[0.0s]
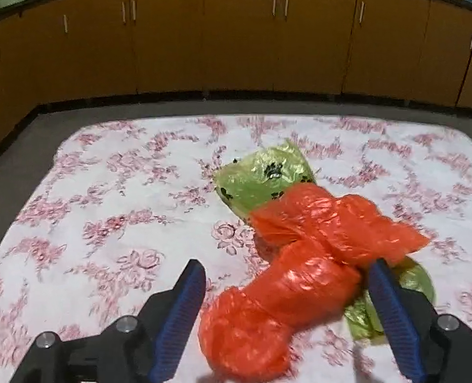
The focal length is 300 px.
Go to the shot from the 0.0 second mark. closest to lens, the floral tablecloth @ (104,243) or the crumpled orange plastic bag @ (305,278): The crumpled orange plastic bag
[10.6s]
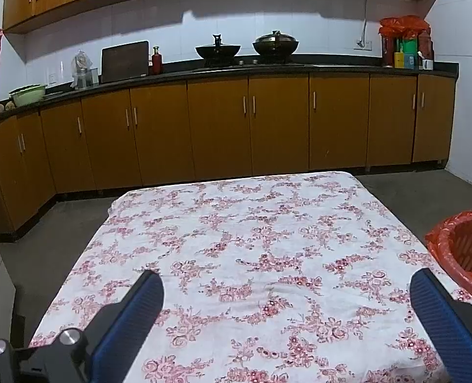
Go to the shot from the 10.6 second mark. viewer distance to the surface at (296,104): 180.4 centimetres
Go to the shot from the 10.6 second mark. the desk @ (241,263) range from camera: 41.5 centimetres
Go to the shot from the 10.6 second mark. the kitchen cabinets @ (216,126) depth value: 186.0 centimetres
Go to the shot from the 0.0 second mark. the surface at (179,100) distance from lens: 163.7 centimetres
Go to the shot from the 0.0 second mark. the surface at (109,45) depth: 137.6 centimetres
